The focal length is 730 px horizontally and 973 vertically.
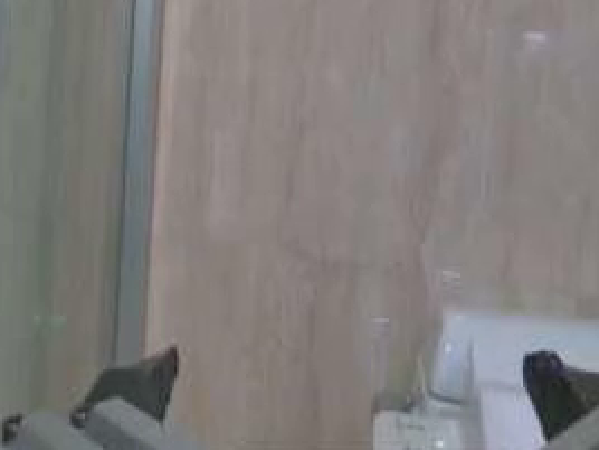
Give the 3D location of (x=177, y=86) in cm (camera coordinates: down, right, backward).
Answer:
(-13.8, -16.0, -95.6)

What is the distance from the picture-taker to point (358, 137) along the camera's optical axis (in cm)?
94.3

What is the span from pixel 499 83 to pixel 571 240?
180mm

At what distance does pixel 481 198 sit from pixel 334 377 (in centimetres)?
26.2

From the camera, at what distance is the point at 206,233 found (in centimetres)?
97.1

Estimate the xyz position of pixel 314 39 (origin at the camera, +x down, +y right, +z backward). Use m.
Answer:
(-0.182, 0.020, -0.935)

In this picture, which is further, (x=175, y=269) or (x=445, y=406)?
(x=175, y=269)

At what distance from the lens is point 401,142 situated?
0.939 meters

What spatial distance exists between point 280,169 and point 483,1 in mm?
310

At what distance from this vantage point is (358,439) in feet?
3.200

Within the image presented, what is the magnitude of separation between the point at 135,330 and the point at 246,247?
169 mm

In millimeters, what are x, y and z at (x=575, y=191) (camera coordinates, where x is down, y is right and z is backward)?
(-33, 359, -929)

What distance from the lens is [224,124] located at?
0.955 meters

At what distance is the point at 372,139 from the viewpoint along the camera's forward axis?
942mm

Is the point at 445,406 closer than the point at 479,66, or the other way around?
the point at 445,406

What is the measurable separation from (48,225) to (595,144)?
67.2 cm

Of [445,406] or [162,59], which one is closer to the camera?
[445,406]

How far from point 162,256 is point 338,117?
10.74 inches

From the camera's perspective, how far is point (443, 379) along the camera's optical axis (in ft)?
2.495

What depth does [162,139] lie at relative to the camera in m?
0.966

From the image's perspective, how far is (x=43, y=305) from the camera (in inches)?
32.25
